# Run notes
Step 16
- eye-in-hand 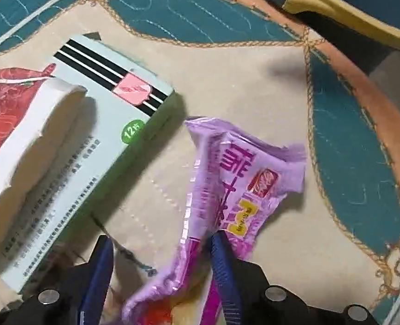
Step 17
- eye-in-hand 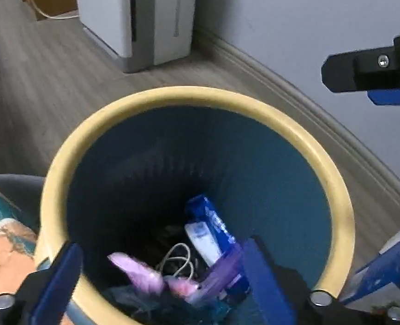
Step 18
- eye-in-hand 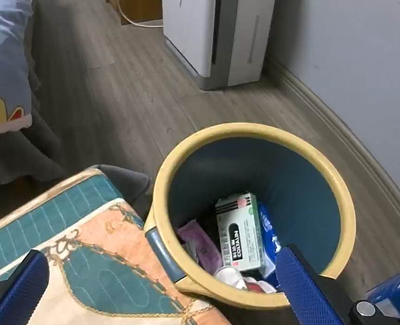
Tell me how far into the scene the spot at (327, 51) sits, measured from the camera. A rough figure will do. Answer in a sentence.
The depth is 28 inches.

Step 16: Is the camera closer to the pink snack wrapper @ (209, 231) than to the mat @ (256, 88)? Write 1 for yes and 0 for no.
1

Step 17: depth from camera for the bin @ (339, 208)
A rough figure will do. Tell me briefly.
Approximately 9 inches.

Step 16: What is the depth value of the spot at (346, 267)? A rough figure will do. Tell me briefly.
Roughly 6 inches.

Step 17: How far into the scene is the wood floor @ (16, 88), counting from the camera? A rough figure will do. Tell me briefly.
Looks like 27 inches.

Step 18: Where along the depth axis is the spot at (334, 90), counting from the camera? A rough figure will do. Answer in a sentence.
Its depth is about 29 inches.

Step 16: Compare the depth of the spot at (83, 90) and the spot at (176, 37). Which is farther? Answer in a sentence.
It would be the spot at (176, 37).

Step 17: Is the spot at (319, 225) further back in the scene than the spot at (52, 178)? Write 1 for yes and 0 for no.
1

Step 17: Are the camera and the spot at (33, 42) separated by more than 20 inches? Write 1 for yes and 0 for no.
1

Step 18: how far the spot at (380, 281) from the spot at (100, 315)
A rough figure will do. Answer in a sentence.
The distance is about 24 inches.

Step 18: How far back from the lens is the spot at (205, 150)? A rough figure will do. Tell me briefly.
Roughly 16 inches.

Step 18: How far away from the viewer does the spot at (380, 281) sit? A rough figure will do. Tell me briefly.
Roughly 21 inches.

